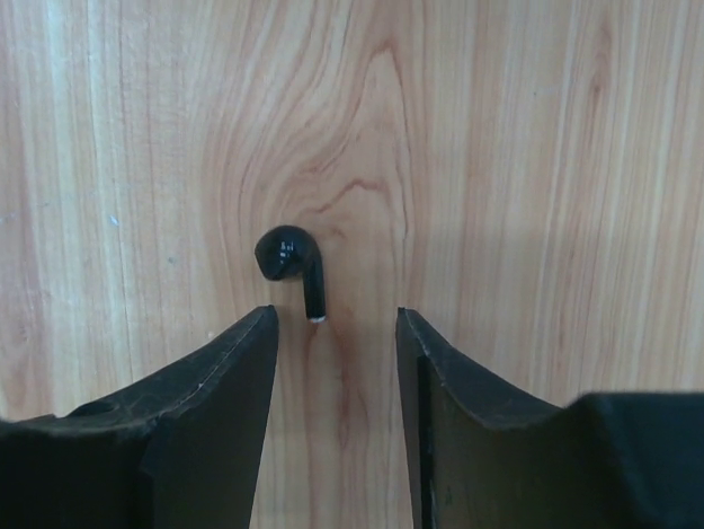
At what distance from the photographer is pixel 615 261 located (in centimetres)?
16.3

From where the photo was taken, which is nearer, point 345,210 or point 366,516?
point 345,210

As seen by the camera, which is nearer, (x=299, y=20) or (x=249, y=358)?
(x=249, y=358)

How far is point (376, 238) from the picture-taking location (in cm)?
15.2

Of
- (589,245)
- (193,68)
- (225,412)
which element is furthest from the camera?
(589,245)

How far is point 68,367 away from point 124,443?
0.376 feet

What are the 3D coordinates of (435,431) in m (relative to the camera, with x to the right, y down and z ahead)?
(0.014, 0.028, 0.082)

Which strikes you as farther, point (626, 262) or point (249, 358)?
point (626, 262)

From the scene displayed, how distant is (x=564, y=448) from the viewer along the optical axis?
0.039 m

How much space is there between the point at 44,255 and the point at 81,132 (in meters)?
0.038

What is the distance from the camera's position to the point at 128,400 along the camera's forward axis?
3.13 inches

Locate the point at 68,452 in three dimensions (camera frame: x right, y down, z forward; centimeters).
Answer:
(-2.7, 1.8, 4.5)

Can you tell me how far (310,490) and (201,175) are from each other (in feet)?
0.362

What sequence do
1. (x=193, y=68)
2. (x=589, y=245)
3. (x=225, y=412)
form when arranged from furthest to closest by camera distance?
(x=589, y=245)
(x=193, y=68)
(x=225, y=412)

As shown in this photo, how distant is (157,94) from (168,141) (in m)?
0.013

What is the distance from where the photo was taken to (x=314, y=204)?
14.8 centimetres

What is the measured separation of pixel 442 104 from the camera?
0.146 m

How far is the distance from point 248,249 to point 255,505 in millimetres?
88

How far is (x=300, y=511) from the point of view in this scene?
16.7cm

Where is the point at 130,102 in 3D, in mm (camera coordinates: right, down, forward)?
(-63, -46, 136)

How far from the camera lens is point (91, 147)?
13.7 cm

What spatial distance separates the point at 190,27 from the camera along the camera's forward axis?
0.442 ft

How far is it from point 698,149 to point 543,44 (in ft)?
0.213
